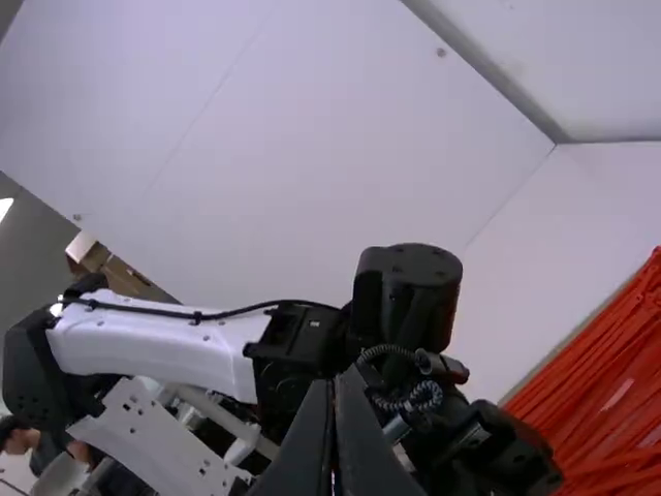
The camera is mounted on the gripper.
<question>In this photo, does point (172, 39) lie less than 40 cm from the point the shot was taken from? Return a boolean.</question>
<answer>False</answer>
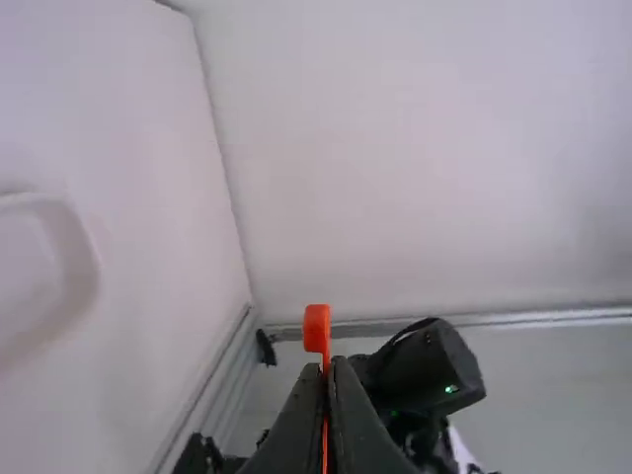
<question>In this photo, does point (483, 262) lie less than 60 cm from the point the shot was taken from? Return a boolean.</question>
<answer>False</answer>
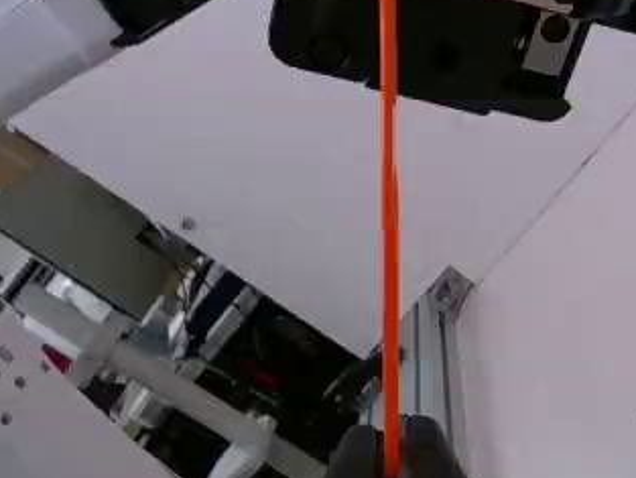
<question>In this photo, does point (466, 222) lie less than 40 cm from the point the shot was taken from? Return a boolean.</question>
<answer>False</answer>
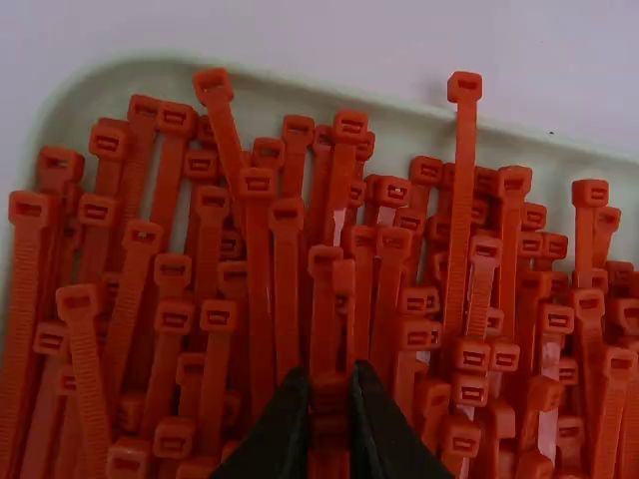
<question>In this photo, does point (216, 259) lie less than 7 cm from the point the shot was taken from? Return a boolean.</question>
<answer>False</answer>
